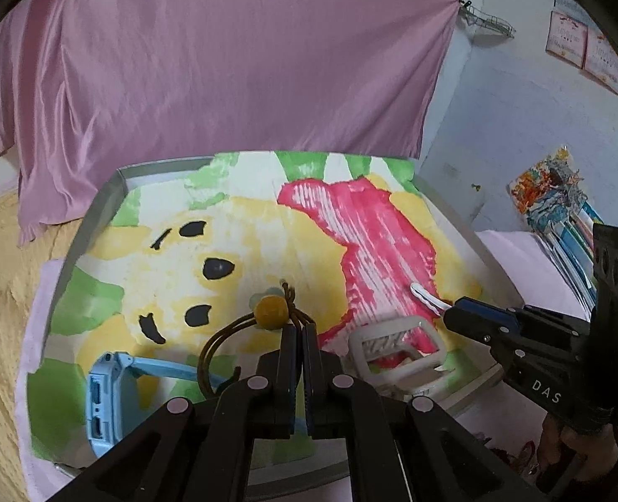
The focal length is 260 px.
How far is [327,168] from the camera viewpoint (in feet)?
0.865

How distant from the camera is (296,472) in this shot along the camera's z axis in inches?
3.73

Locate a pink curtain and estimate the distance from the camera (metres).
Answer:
(218, 67), 0.590 metres

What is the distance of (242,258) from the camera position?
18.4 centimetres

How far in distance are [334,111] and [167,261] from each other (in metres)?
0.858

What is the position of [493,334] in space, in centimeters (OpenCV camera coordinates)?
(12.0, 5.2, 12.9)

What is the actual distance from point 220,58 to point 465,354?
0.862 m

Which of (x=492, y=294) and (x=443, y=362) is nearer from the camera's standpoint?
(x=443, y=362)

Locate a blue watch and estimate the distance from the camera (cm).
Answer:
[106, 397], 6.5 cm

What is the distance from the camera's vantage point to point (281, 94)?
728mm

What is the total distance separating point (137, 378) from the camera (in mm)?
97

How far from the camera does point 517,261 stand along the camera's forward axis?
0.980ft

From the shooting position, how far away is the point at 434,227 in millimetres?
275

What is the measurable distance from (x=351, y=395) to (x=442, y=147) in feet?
4.734

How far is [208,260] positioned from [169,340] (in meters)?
0.066

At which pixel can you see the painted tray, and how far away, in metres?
(93, 218), 0.149 metres

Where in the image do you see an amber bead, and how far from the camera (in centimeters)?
[271,309], 12.0 centimeters

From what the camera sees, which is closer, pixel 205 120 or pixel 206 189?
pixel 206 189

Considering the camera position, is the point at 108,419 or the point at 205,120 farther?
the point at 205,120

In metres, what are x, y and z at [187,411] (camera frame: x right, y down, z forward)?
(-0.035, 0.047, 0.058)

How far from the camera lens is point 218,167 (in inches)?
8.90
